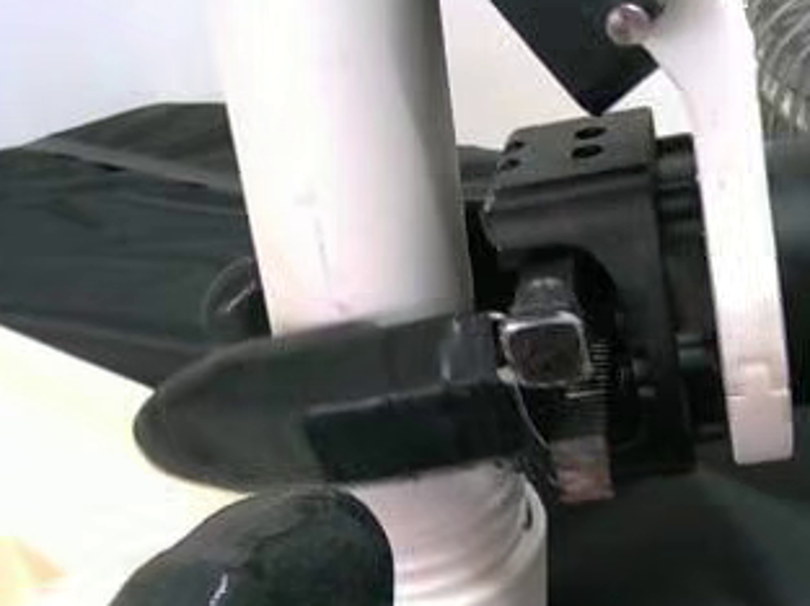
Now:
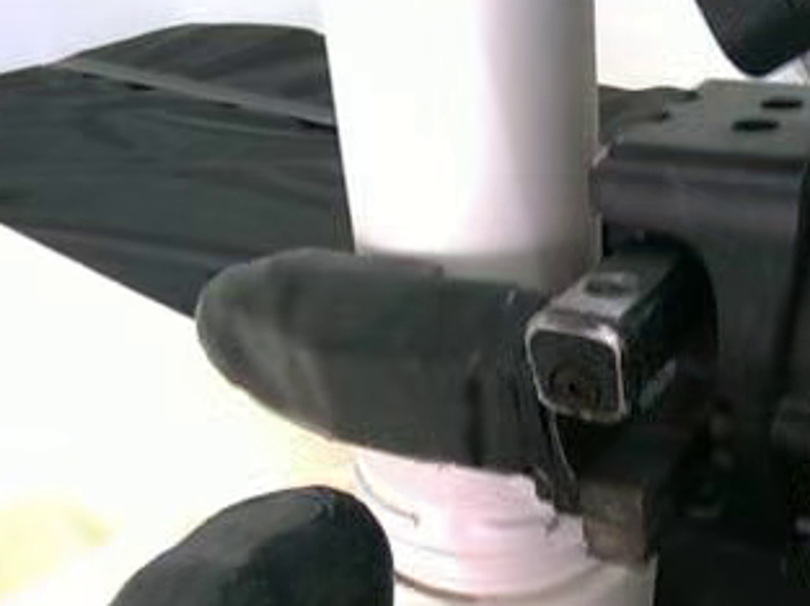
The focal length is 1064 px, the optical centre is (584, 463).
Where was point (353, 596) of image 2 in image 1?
on the gripper
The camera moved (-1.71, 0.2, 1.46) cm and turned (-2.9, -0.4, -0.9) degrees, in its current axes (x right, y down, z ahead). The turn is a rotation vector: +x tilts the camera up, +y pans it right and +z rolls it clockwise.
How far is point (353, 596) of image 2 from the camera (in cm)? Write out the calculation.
Same point in image 1: it moves with the camera, so can't triangulate
Estimated depth: about 9.3 cm
